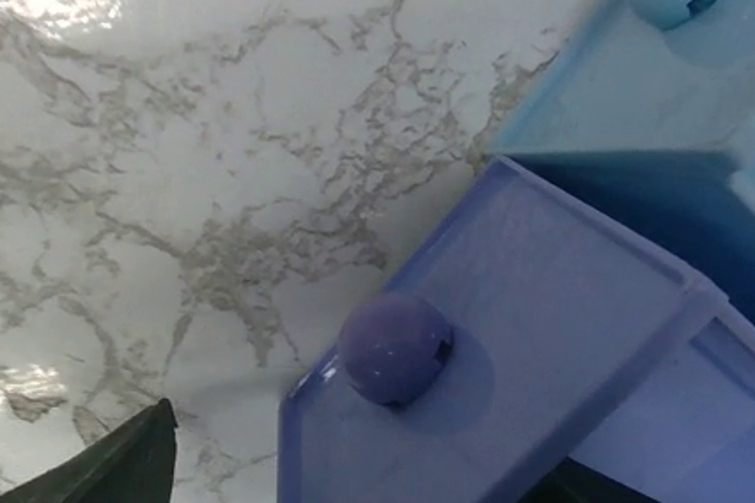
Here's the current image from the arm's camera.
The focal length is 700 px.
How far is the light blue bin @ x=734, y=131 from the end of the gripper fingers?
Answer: about 9.5 centimetres
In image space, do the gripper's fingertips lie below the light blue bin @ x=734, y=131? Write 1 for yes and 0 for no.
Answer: 1
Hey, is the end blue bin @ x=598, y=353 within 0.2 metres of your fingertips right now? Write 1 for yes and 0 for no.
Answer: 1
